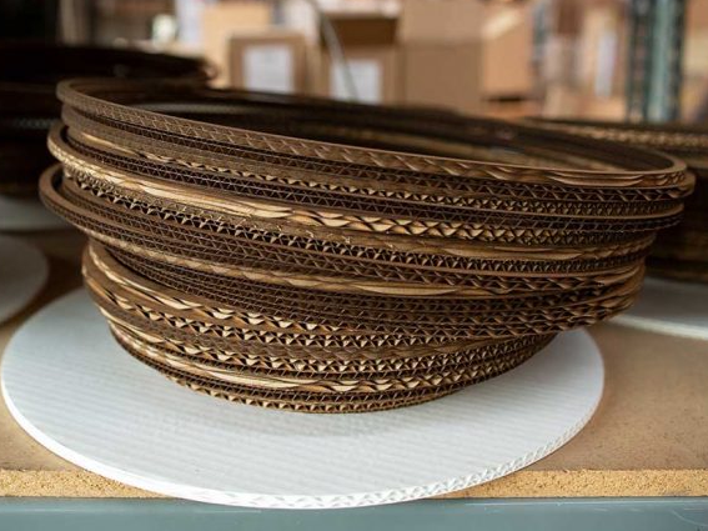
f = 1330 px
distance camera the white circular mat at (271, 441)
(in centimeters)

Depth: 66.2 centimeters.

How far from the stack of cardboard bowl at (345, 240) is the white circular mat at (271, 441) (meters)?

I'd say 0.120 meters.

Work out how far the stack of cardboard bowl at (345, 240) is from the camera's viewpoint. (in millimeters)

That's 612 millimeters.

